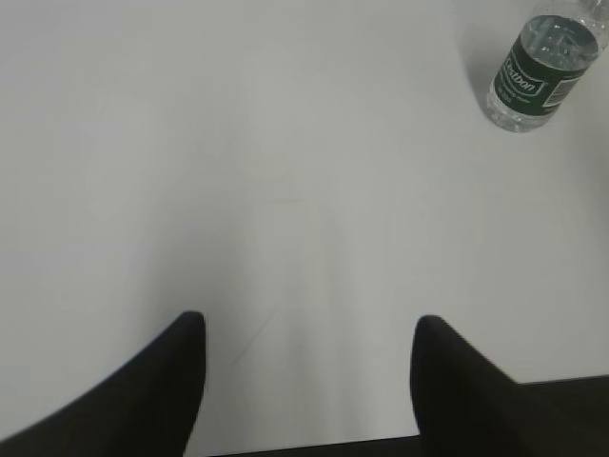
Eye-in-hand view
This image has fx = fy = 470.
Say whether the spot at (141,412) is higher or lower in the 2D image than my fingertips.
lower
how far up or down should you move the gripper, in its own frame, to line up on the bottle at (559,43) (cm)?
up by 6.4
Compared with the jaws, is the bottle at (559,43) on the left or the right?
right
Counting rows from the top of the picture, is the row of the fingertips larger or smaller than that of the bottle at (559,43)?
larger
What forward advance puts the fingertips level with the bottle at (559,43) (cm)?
28.3
